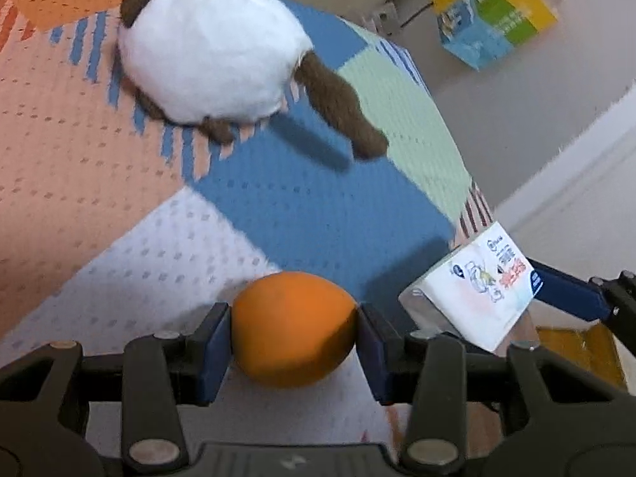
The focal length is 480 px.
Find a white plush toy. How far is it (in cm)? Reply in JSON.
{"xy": [212, 53], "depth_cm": 18.4}
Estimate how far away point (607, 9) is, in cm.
59.6
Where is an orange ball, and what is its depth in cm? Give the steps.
Location: (293, 323)
Opposite edges: (294, 271), (294, 387)
Apparent size = 387 − 271 = 116 px
True size ≈ 3.7 cm
Depth = focal length × true size ÷ apparent size = 480 × 3.7 ÷ 116 = 15.3 cm
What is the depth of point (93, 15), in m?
0.24
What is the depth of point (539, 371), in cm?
8.4
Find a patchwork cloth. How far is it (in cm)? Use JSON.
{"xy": [28, 211], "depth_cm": 15.9}
